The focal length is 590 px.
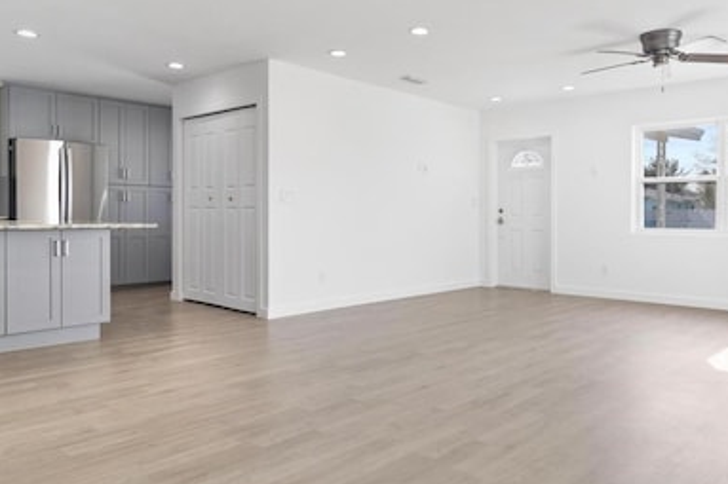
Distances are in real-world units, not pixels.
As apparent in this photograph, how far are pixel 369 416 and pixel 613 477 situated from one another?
48.8 inches

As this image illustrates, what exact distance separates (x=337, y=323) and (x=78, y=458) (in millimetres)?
3092

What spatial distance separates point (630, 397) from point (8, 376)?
3.84 m

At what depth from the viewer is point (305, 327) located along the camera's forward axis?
5473mm

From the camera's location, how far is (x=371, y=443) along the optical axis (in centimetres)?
274

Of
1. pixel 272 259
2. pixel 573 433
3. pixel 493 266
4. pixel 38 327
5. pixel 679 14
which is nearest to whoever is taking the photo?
pixel 573 433

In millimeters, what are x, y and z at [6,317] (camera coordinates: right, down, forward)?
(-2629, 551, 4687)

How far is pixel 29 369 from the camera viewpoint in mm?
4224

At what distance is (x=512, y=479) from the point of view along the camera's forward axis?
2321 mm

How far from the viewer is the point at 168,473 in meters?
2.50

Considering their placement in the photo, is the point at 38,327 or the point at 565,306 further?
the point at 565,306

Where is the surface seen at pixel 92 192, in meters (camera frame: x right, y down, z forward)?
(-3.42, -0.65, 7.83)

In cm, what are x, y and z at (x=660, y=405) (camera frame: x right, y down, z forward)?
(163, 89, 311)

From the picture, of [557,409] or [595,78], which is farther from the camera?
[595,78]

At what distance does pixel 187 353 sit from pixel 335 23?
278 cm

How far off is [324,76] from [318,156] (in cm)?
87

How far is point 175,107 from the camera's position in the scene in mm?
7146

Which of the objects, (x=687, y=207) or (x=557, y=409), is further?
(x=687, y=207)

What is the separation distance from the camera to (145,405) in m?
3.38

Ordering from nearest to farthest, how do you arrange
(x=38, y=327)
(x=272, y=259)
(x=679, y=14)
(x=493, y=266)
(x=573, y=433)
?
(x=573, y=433) < (x=679, y=14) < (x=38, y=327) < (x=272, y=259) < (x=493, y=266)

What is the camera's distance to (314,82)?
20.5 ft

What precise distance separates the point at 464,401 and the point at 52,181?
6266mm

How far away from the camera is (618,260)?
22.8 ft
